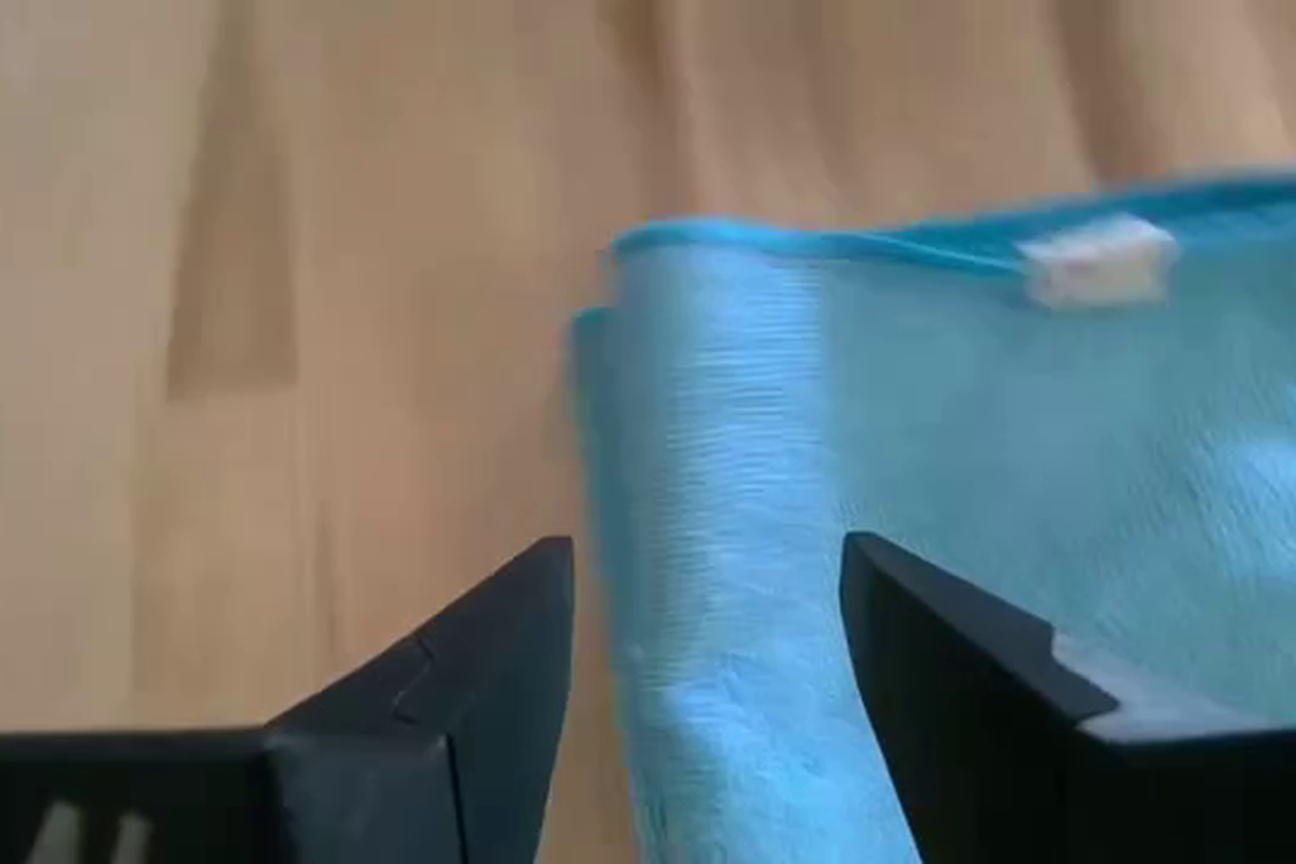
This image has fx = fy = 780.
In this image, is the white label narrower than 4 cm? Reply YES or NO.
YES
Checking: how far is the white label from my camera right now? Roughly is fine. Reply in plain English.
The photo places the white label at a depth of 17 cm.
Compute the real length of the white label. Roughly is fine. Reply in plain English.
The estimate for the length of the white label is 3 cm.
